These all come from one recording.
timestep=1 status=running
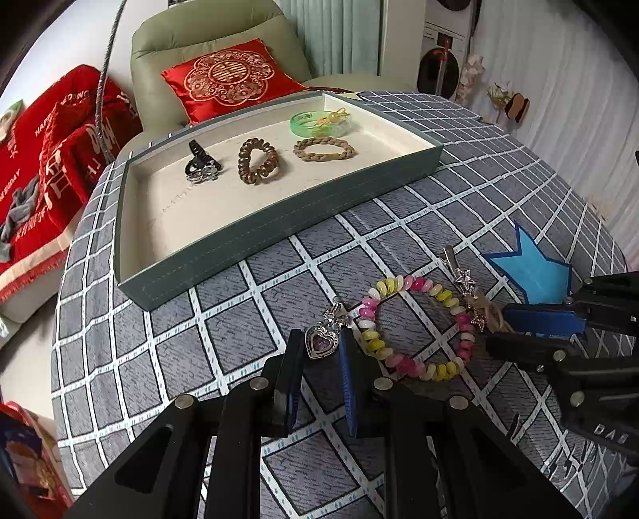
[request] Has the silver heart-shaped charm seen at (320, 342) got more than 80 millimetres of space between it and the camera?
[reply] Yep
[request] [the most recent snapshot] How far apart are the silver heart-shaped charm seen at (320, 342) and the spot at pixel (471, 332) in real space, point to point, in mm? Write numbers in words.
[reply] Eighty-nine millimetres
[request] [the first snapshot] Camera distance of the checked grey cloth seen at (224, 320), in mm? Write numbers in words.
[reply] One hundred thirty-six millimetres
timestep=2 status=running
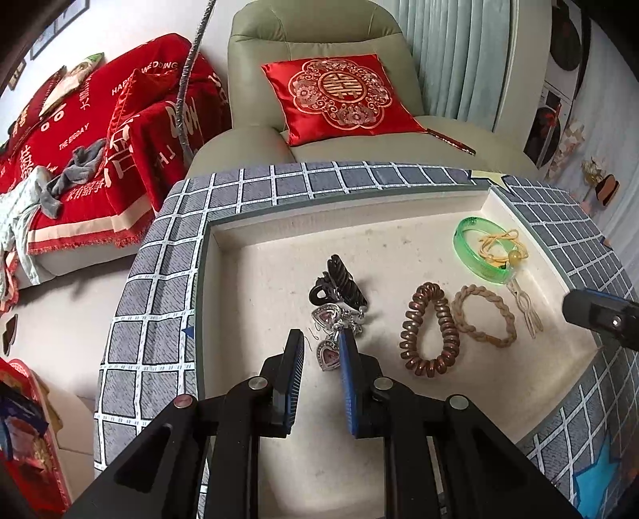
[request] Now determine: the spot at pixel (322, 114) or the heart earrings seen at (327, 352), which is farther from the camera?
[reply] The spot at pixel (322, 114)
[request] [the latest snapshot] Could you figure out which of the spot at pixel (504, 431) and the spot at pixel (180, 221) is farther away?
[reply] The spot at pixel (180, 221)
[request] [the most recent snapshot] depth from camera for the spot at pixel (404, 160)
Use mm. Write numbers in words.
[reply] Four hundred ninety-six millimetres
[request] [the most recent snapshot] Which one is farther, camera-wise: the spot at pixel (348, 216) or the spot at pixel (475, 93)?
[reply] The spot at pixel (475, 93)
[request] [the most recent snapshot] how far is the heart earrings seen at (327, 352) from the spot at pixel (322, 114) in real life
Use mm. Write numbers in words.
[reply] Six hundred thirty-eight millimetres
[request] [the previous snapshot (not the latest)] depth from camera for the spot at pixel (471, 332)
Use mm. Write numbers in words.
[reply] One hundred twenty-four millimetres
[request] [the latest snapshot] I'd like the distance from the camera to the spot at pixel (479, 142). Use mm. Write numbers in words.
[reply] Five hundred sixty-six millimetres
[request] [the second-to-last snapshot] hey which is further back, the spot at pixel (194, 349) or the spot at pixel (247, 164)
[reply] The spot at pixel (247, 164)
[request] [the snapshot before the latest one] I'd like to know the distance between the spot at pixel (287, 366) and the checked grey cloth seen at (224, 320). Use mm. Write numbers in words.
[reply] Sixty-five millimetres
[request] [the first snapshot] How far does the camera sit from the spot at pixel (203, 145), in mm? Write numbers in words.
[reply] Two hundred fifty-seven millimetres
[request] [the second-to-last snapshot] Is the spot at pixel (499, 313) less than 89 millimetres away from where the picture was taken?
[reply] Nope
